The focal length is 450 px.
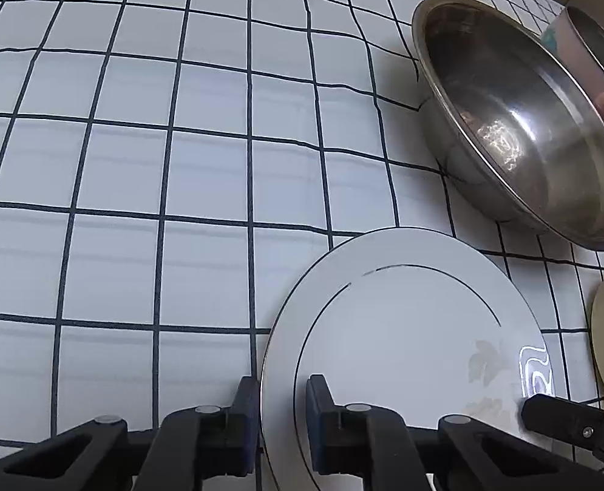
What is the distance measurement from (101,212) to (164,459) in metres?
0.127

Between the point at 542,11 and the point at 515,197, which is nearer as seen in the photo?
the point at 515,197

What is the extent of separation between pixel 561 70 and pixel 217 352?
31.5cm

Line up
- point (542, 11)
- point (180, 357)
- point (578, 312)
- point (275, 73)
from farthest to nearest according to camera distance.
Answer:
point (542, 11) → point (578, 312) → point (275, 73) → point (180, 357)

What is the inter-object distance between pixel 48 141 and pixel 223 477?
0.159 metres

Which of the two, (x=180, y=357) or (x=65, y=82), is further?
(x=65, y=82)

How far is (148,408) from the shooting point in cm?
15.1

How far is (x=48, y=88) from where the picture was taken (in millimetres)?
186

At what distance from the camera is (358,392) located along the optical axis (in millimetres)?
174

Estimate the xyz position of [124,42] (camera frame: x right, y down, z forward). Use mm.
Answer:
(-93, -110, 212)

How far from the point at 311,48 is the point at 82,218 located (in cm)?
16.9

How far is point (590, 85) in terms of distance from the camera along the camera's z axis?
0.294 m

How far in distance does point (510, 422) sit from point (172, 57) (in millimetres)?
252

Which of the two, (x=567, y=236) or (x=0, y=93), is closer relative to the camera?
(x=0, y=93)

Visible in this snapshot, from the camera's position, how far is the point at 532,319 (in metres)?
0.219

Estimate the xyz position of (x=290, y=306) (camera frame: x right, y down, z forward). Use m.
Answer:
(-0.005, 0.024, 0.183)

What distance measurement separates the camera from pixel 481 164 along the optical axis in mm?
199

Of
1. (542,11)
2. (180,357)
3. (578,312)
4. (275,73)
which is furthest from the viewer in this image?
(542,11)

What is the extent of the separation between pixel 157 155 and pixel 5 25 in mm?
130

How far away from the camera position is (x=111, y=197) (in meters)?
0.178

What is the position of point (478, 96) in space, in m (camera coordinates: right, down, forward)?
(0.128, -0.109, 0.300)

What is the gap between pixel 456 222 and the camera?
0.244 metres

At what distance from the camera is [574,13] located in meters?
0.333
